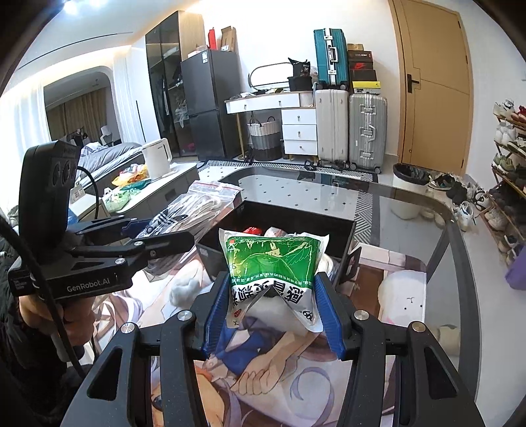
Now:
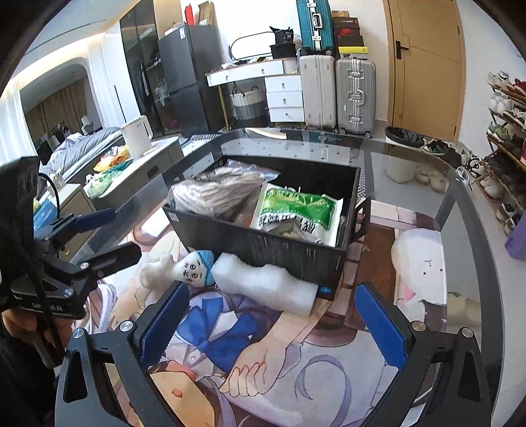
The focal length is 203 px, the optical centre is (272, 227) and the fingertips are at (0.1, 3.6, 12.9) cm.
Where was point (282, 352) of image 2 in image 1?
[283, 363]
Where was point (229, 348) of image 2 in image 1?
[241, 357]
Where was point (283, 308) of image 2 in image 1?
[285, 329]
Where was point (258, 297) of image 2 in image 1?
[266, 319]
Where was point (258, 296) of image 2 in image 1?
[266, 318]
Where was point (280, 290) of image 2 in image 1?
[285, 314]
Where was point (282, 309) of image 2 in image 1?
[285, 330]
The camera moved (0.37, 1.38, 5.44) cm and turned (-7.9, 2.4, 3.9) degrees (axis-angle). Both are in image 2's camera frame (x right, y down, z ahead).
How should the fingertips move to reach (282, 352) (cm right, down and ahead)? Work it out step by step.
In image 1: (283, 363)
Lens distortion: too large to triangulate
Depth by eye ≈ 14.2 cm
Right of the camera ≈ 0.8 cm
Down from the camera ≈ 10.3 cm
From the fingertips = (right, down, depth) - fingertips = (0.8, 10.3, 14.2) - (0.1, 3.6, 12.9) = (0.7, 6.7, 1.3) cm
Between the fingers? no
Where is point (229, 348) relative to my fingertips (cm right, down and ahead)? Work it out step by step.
In image 1: (241, 357)
Lens distortion: too large to triangulate
Depth by eye ≈ 14.8 cm
Right of the camera ≈ -3.7 cm
Down from the camera ≈ 10.4 cm
From the fingertips = (right, down, depth) - fingertips = (-3.7, 10.4, 14.8) - (0.1, 3.6, 12.9) = (-3.8, 6.8, 1.9) cm
Between the fingers? no
